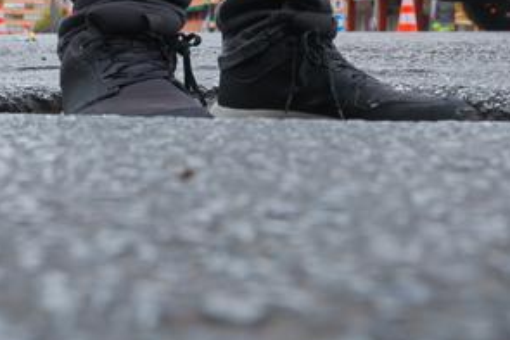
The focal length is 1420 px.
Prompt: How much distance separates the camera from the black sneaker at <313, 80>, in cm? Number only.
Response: 147.1

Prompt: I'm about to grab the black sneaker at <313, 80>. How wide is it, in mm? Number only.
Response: 102

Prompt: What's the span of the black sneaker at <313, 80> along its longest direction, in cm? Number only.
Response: 27.0

